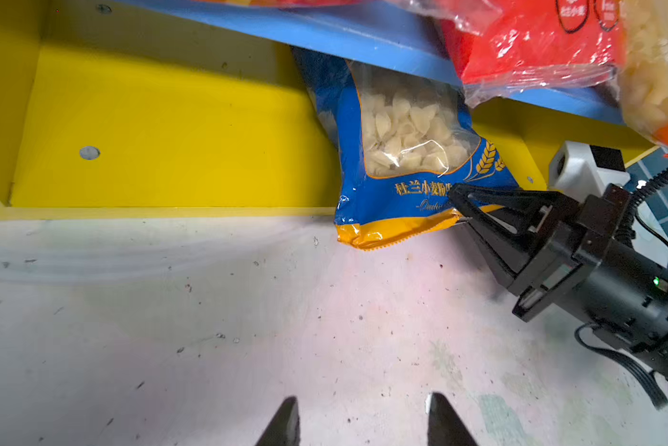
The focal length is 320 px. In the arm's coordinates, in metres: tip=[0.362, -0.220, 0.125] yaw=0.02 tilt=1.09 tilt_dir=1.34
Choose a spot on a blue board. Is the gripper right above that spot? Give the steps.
Blue board: pixel (372, 33)
Spot straight below the gripper: (267, 426)
Offset right in the image ≈ -0.008 m, ignoring height (the point only appears right of the landing spot because of the viewpoint)
Offset up in the image ≈ 0.129 m
Image right, in the arm's axes = (cos(yaw), sin(yaw)) = (cos(0.02), sin(0.02)) = (1.000, 0.020)
Image up, in the arm's axes = (-sin(yaw), cos(yaw)) = (-0.020, 1.000)
Move = offset right * image right + offset up * image up = -0.008 * (1.000, 0.020) + 0.129 * (-0.020, 1.000) = (-0.011, 0.129) m
New position = tip + move = (0.362, -0.220) + (-0.011, 0.129) = (0.351, -0.091) m
Length of the move = sqrt((-0.011)^2 + 0.129^2) = 0.129 m
Lined up (within 0.02 m)? 0.129 >= 0.02, so no
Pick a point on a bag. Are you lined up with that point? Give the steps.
Bag: pixel (397, 125)
Spot straight below the gripper: (267, 426)
Offset right in the image ≈ 0.049 m
Offset up in the image ≈ 0.172 m
Image right, in the arm's axes = (cos(yaw), sin(yaw)) = (cos(0.02), sin(0.02)) = (1.000, 0.020)
Image up, in the arm's axes = (-sin(yaw), cos(yaw)) = (-0.020, 1.000)
Move = offset right * image right + offset up * image up = 0.049 * (1.000, 0.020) + 0.172 * (-0.020, 1.000) = (0.046, 0.173) m
New position = tip + move = (0.362, -0.220) + (0.046, 0.173) = (0.408, -0.047) m
Length of the move = sqrt(0.046^2 + 0.173^2) = 0.179 m
Lined up (within 0.02 m)? 0.179 >= 0.02, so no
